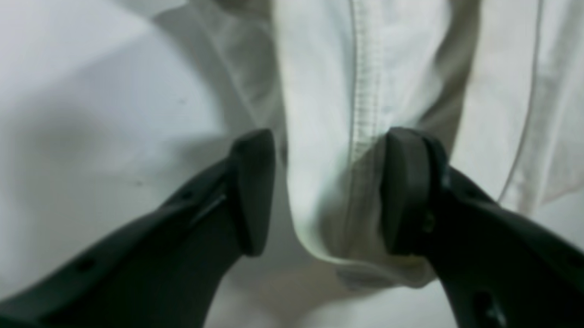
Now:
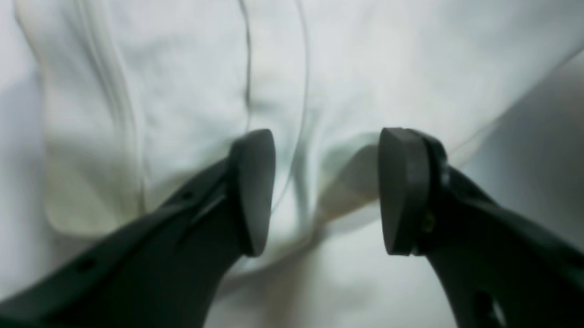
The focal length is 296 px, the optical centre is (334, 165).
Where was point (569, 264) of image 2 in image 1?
on the gripper
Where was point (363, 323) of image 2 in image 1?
hidden
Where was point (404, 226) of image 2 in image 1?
on the gripper
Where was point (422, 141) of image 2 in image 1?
on the gripper
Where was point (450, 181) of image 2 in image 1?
on the gripper
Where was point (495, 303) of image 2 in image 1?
on the gripper
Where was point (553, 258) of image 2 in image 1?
on the gripper
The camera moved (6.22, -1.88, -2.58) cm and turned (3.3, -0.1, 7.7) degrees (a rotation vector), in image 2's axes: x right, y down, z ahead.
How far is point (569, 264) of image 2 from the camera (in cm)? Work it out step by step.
In image 1: it moves with the camera, so can't triangulate
Depth ≈ 5.3 cm
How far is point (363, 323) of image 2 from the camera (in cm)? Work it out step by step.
In image 1: hidden, so can't triangulate
Depth ≈ 15.9 cm
